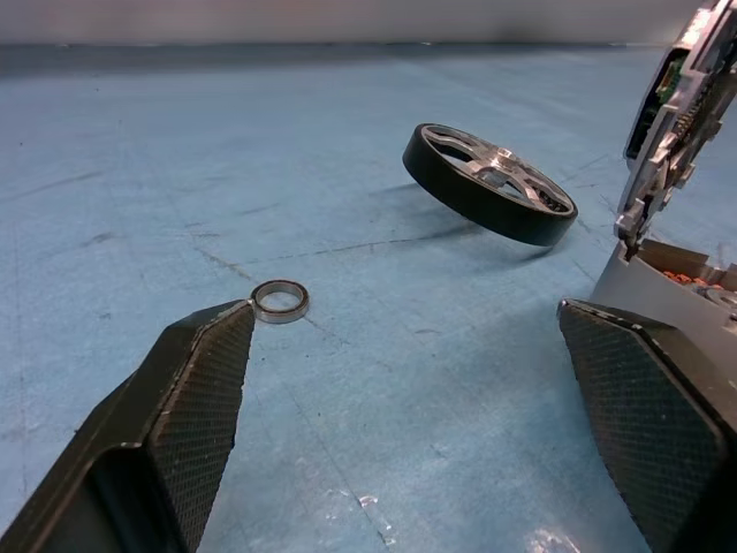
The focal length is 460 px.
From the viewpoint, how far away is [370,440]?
0.12 metres

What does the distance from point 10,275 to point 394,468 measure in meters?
0.15

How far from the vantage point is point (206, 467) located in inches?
2.99

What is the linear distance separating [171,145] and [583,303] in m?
0.25

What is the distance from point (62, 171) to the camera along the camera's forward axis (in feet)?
0.75

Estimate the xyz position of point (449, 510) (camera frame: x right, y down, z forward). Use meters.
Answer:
(0.019, 0.055, 0.106)

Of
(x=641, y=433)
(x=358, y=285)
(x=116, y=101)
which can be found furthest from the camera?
(x=116, y=101)

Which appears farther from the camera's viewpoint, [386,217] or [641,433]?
[386,217]

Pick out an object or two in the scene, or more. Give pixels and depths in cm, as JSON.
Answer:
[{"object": "spoked rotor", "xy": [488, 184], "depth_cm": 17.9}]

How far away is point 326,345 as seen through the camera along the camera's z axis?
0.15 meters

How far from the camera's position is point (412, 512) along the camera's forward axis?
105 millimetres

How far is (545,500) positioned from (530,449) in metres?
0.01

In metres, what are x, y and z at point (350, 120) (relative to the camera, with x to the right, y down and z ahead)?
(-0.013, -0.117, 0.333)

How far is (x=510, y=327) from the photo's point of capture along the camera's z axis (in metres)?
0.16

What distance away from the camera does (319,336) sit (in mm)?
149

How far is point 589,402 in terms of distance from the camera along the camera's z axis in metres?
0.09

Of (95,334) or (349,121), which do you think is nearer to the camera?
(95,334)

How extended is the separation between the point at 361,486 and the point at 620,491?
5.7 centimetres
